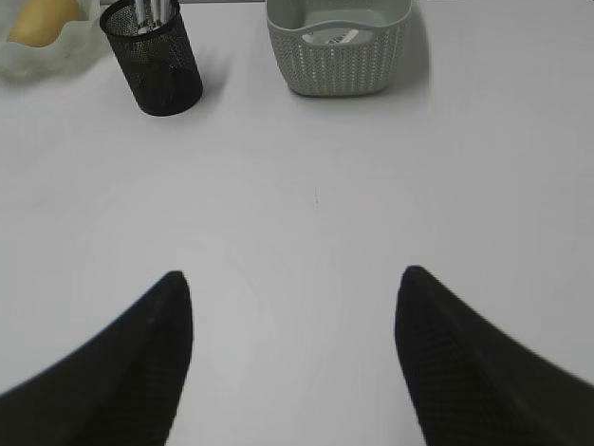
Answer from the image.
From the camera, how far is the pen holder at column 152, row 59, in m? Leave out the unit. 0.459
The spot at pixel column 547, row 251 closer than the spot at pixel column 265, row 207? Yes.
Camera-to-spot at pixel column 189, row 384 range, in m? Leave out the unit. 0.337
